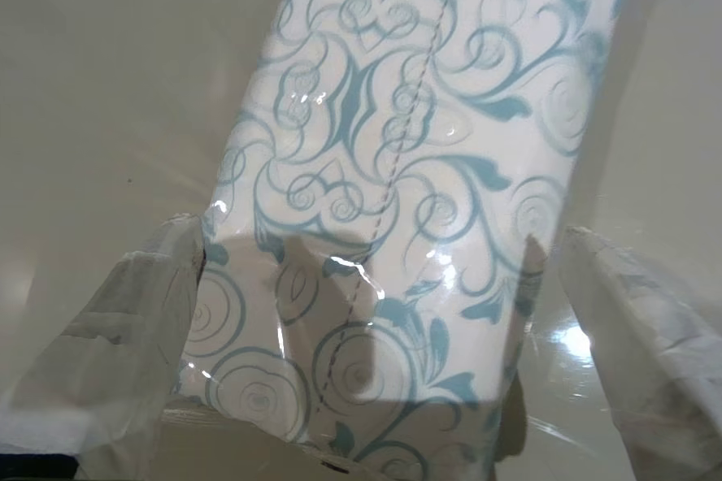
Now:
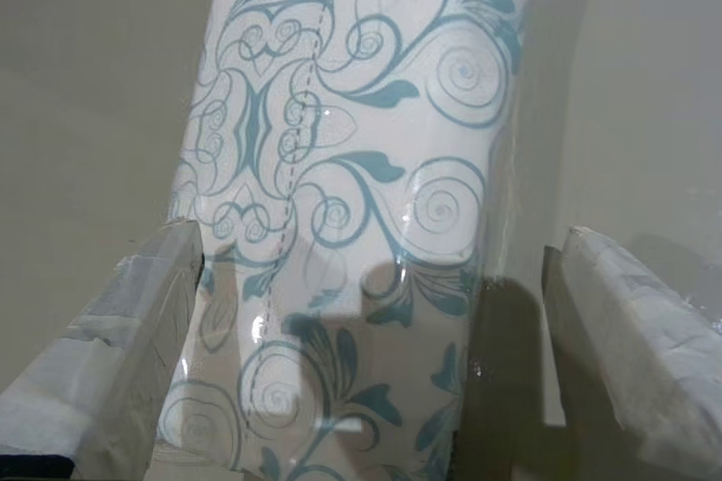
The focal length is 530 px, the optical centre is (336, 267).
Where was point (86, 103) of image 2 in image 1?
[79, 6]
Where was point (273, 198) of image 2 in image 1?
[370, 181]
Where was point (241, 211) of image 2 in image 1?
[326, 186]
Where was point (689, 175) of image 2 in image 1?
[703, 219]
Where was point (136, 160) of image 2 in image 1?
[144, 88]
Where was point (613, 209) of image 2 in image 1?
[640, 236]
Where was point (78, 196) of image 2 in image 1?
[60, 113]
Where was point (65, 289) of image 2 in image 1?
[33, 218]
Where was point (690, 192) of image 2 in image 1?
[702, 233]
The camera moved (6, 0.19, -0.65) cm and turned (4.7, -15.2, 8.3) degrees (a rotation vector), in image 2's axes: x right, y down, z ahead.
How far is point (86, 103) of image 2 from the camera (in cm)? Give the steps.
In image 1: (79, 6)
Lens distortion: small
Corrected for the turn = (79, 6) rotated by (-4.7, 15.2, -8.3) degrees = (214, 104)
Parallax in x = 214 − 86 = 128 px
Pixels from centre = 214 − 336 = -122 px
Depth = (focal length × move right − pixels from centre × move ahead) / parallax = (530 × 6 − (-122) × (-0.65)) / 128 = (3180 − 79.3) / 128 = 3100.7 / 128 = 24.2 cm
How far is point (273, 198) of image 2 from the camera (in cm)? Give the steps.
In image 1: (370, 181)
Lens distortion: small
Corrected for the turn = (370, 181) rotated by (-4.7, 15.2, -8.3) degrees = (505, 207)
Parallax in x = 505 − 273 = 232 px
Pixels from centre = 505 − 336 = 169 px
Depth = (focal length × move right − pixels from centre × move ahead) / parallax = (530 × 6 − 169 × (-0.65)) / 232 = (3180 − (-109.85)) / 232 = 3289.85 / 232 = 14.2 cm
